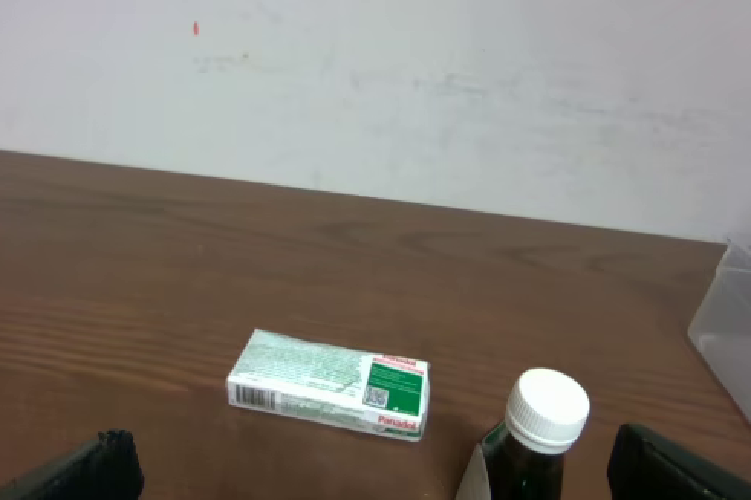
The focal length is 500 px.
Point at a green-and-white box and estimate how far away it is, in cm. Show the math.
Position in the image: (323, 383)
Opposite edges: (234, 366), (426, 402)
Apparent size = sqrt((426 - 234)^2 + (402 - 366)^2) = 195 px
Real size: about 12.2 cm
Distance = focal length * real size / apparent size = 500 * 12.2 / 195 = 31.3 cm
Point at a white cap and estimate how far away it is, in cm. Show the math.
Position in the image: (548, 410)
Opposite edges: (528, 447), (564, 375)
Apparent size = sqrt((564 - 528)^2 + (447 - 375)^2) = 80 px
Real size: about 3.3 cm
Distance = focal length * real size / apparent size = 500 * 3.3 / 80 = 20.6 cm
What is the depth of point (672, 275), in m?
0.544
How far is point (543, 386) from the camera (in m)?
0.203
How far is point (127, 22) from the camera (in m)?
0.533
